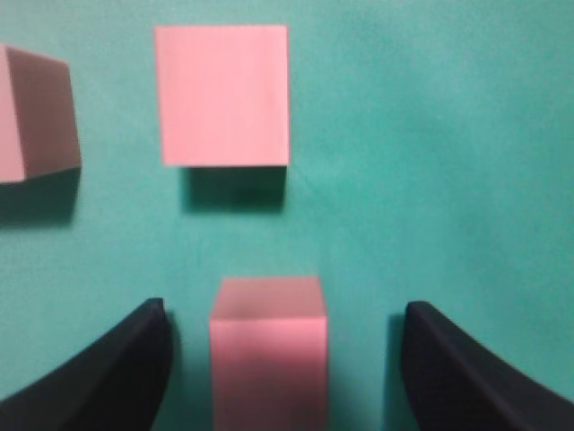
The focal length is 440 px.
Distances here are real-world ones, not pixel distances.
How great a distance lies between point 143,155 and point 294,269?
54 mm

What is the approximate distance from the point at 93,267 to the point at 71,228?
0.013m

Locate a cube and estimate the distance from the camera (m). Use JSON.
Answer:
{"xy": [267, 345], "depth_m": 0.105}

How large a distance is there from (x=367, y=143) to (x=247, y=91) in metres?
0.044

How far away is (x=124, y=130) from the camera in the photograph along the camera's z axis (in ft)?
0.404

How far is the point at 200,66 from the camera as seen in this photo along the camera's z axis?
3.69 inches

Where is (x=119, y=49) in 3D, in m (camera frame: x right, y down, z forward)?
(-0.046, -0.040, 0.120)

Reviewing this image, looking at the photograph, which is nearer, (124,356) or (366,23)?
(124,356)

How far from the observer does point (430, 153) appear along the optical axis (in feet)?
0.410

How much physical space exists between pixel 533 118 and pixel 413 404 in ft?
0.275

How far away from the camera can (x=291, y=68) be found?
0.121 metres

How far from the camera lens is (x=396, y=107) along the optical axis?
0.123 meters

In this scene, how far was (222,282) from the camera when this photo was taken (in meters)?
0.130

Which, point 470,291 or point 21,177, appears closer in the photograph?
point 21,177

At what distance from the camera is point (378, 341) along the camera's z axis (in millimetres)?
134

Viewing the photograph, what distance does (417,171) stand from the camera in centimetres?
12.6

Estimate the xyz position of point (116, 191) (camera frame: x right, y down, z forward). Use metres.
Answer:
(-0.049, -0.002, 0.126)
